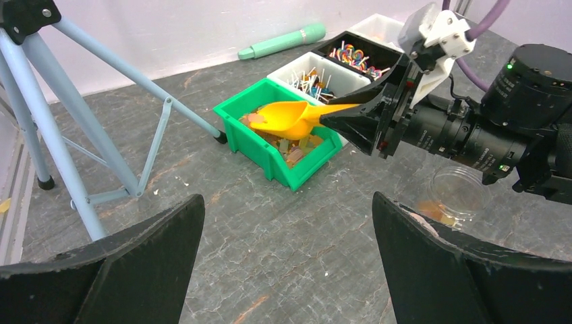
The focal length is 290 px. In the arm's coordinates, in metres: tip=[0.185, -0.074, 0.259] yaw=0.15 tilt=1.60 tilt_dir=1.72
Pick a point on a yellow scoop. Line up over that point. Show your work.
Yellow scoop: pixel (291, 116)
Spot straight below the gripper: (292, 321)
Gap right in the image ≈ 0.002 m
Gap up in the image ≈ 0.259 m
Image right, in the arm's axes = (cos(yaw), sin(yaw)) = (cos(0.15), sin(0.15)) = (0.989, 0.149)
Image up, in the arm's axes = (-sin(yaw), cos(yaw)) = (-0.149, 0.989)
Move = gap right · image right + gap up · image up = 0.002 · (0.989, 0.149) + 0.259 · (-0.149, 0.989) = (-0.037, 0.256) m
Target = tip + move = (0.185, -0.074) + (-0.037, 0.256) = (0.148, 0.182) m
Length of the move = √((-0.037)² + 0.256²) = 0.259 m
Lined up to begin with (within 0.02 m)? 0.259 ≥ 0.02, so no
